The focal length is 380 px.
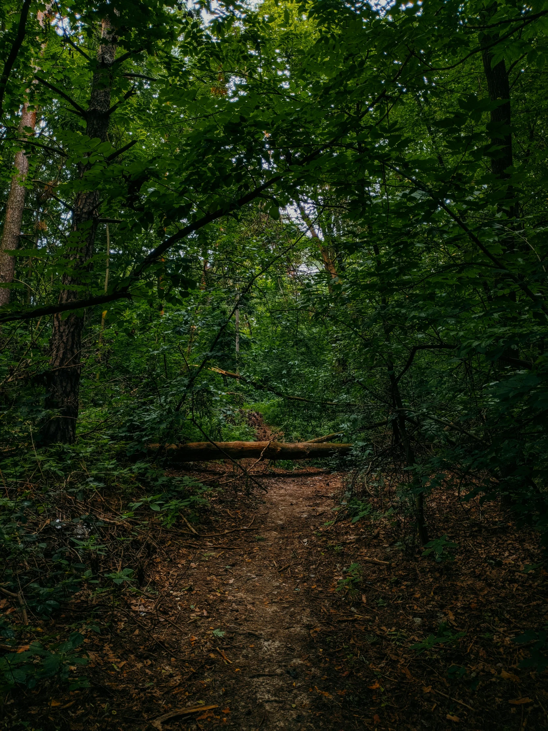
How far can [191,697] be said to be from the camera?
272 cm

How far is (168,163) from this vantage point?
2.39m

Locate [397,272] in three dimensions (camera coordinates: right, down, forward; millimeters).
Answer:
(1001, -750, 3104)

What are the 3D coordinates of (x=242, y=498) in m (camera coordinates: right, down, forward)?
(-0.57, 2.40, 6.90)

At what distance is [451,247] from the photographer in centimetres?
466

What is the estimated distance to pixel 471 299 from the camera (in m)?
3.27

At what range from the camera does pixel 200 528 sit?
219 inches

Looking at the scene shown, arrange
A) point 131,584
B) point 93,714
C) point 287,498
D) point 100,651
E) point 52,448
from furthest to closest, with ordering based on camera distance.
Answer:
point 287,498 → point 52,448 → point 131,584 → point 100,651 → point 93,714

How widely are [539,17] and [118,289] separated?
3.36m

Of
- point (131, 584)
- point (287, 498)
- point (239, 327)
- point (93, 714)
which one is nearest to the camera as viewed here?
point (93, 714)

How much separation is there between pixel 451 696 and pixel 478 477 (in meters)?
2.84

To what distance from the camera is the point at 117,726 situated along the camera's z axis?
2.39 metres

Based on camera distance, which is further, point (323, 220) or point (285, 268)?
point (285, 268)

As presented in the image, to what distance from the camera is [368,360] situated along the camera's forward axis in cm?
465

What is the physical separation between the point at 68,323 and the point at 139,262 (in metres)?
3.71

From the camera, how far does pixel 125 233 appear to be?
2506mm

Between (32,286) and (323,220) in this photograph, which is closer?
(32,286)

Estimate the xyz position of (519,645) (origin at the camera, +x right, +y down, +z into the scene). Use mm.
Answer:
(1923, 2195, 3004)

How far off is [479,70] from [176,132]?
4.50m

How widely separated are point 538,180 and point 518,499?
2347 millimetres

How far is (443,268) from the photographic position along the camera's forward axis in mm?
2594

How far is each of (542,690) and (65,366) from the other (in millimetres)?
4827

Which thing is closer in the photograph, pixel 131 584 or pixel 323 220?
pixel 131 584
